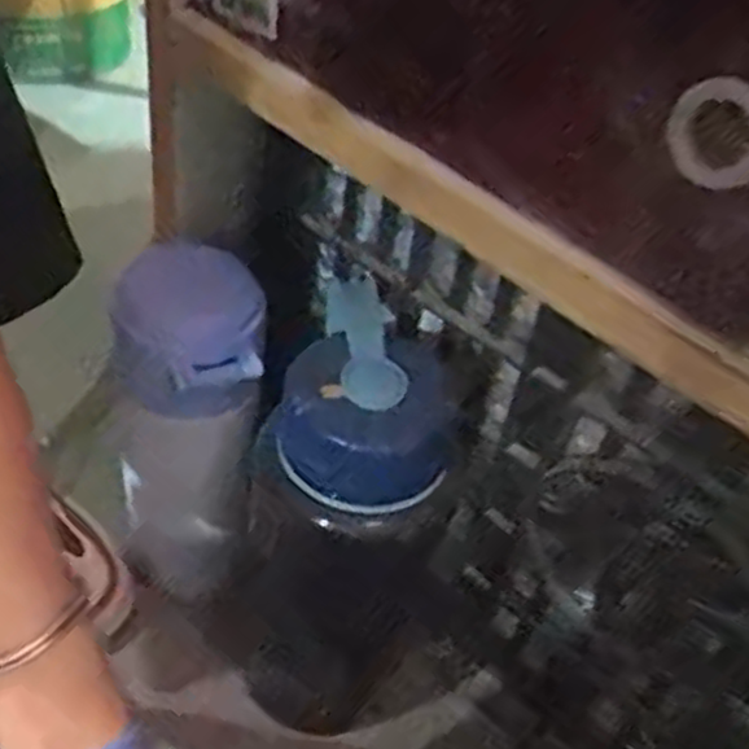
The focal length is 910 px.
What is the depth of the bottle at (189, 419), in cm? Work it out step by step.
Edge pixels: (186, 241), (186, 601)
Real size ≈ 18.3 cm
Apparent size = 601 - 241 = 360 px
Distance from the camera = focal length × real size / apparent size = 910 × 18.3 / 360 = 46.3 cm
